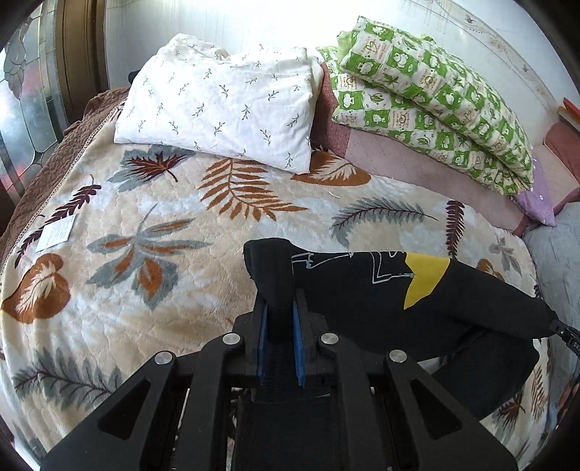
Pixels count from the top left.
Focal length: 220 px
- i need the depth for the leaf-print blanket @ (162, 217)
- 27.3 centimeters
- What's the distance from my viewpoint to the pants @ (381, 289)?
- 15.1 centimeters
- How far off is pixel (415, 237) from the leaf-print blanket @ (162, 217)?
- 38.8 centimeters
- At what distance from the camera does pixel (382, 359) appear?
- 6.7 centimeters
- 10 centimeters: is pixel (143, 258) farther than that from the camera? True or false?
- true
- What is the distance between the camera and pixel (415, 237)?
- 32.1 centimeters
- Pixel (215, 349) is it farther from camera than pixel (145, 263)? True or false?
- false
